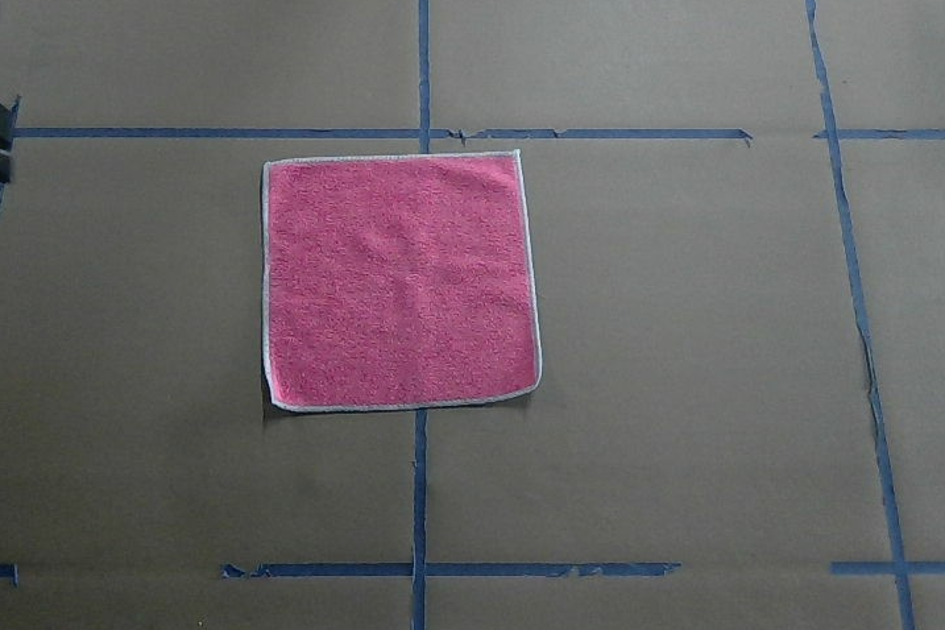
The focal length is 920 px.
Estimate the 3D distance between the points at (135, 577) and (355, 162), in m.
0.409
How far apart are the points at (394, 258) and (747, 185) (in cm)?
34.6
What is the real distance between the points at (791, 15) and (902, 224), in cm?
24.2
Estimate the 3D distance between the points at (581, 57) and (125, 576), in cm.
63.3
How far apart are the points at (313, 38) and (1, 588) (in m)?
0.567
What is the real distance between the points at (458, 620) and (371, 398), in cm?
19.4
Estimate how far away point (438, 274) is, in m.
0.841
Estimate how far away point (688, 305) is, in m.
0.836
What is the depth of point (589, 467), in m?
0.789
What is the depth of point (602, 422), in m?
0.796
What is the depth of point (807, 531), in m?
0.768
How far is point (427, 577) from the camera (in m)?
0.757
